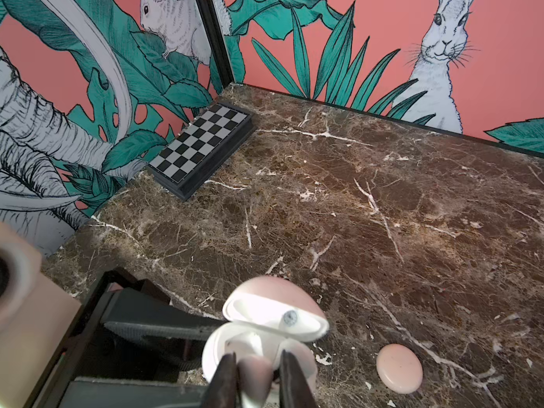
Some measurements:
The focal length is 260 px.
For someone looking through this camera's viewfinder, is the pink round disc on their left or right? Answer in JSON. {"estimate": "right"}
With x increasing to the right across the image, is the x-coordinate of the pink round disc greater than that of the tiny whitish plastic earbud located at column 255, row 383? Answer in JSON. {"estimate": "yes"}
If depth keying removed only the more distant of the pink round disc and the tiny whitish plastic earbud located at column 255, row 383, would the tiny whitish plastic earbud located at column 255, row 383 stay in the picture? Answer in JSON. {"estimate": "yes"}
